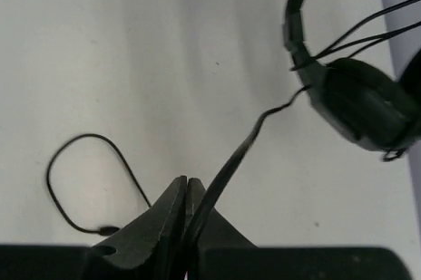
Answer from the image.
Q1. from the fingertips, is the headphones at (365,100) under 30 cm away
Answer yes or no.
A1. yes

